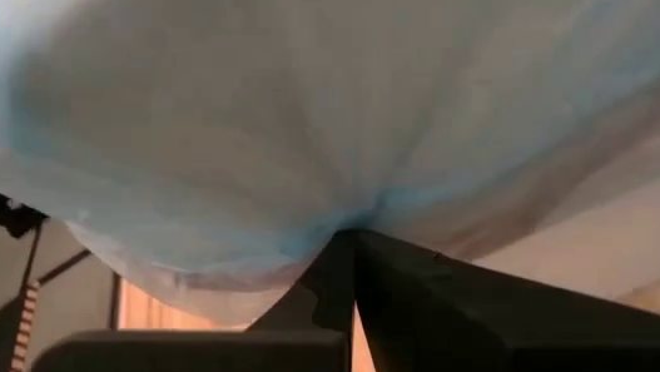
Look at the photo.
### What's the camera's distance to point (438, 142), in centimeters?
11.8

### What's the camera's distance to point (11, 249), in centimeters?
264.0

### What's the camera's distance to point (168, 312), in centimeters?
42.3

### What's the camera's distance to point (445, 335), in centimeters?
5.8

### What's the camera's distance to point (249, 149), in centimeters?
11.1

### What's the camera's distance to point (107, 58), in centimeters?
9.9

